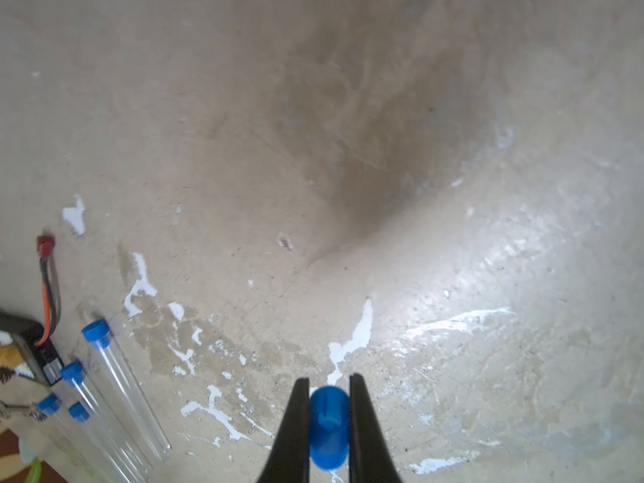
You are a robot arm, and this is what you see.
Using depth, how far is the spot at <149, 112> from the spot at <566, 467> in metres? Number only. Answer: 0.283
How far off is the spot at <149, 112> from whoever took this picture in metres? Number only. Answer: 0.145
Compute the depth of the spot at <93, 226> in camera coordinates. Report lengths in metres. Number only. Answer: 0.196
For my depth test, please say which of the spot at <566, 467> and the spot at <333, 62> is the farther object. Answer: spot at <566, 467>
